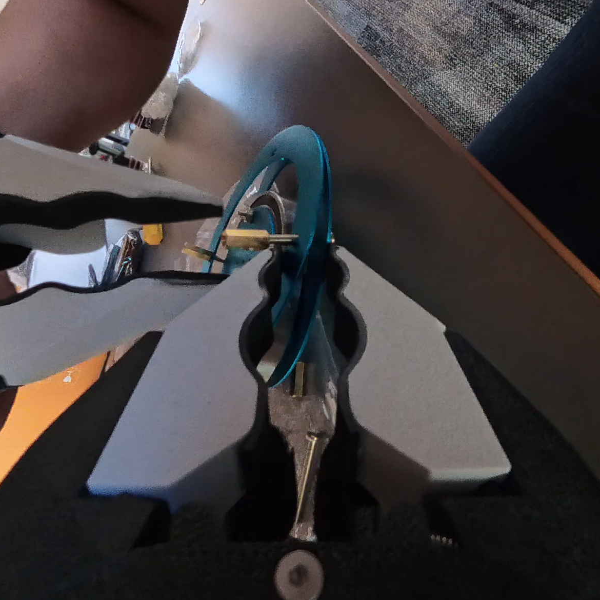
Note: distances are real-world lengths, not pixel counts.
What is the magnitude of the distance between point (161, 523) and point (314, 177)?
0.119 meters

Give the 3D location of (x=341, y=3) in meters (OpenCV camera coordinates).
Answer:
(0.175, -1.227, 1.673)

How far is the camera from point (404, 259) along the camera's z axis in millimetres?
155

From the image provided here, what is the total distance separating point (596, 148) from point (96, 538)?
31.6 centimetres

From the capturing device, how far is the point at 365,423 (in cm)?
7.4

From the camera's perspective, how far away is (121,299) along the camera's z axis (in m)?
0.118

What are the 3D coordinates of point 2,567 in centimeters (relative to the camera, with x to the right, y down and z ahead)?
(-3.9, 3.5, 5.6)

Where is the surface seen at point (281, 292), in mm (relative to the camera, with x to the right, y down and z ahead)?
(-6, -3, 143)

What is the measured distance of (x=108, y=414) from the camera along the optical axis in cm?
7.6

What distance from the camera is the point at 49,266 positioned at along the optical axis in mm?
526

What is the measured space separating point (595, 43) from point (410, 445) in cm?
32.6

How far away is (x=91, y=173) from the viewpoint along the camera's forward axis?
0.125 metres

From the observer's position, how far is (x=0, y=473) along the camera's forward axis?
48.5cm

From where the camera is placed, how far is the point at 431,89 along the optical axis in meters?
1.190

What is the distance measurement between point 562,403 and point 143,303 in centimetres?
11.6

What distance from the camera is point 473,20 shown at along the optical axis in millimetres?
1113
